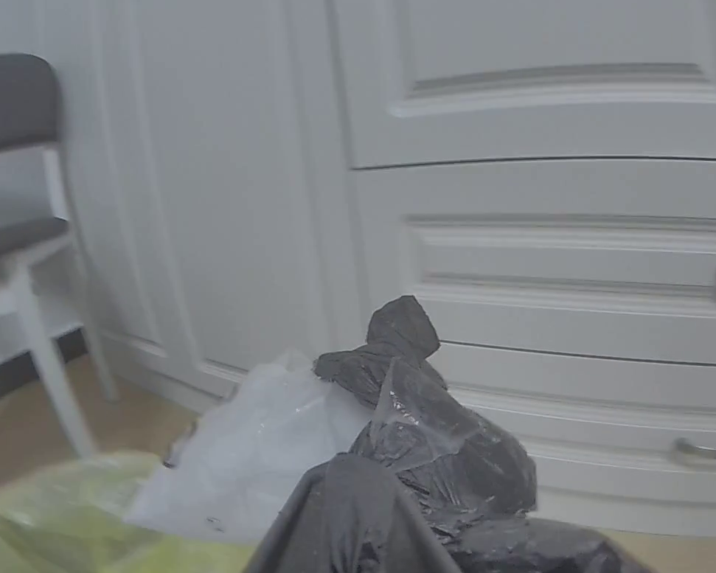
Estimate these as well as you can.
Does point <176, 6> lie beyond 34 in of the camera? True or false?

False

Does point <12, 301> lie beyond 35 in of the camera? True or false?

False

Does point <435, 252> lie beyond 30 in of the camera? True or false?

False

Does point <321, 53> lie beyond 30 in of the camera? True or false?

False

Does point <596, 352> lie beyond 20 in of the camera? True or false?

False

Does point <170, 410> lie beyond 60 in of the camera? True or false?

False

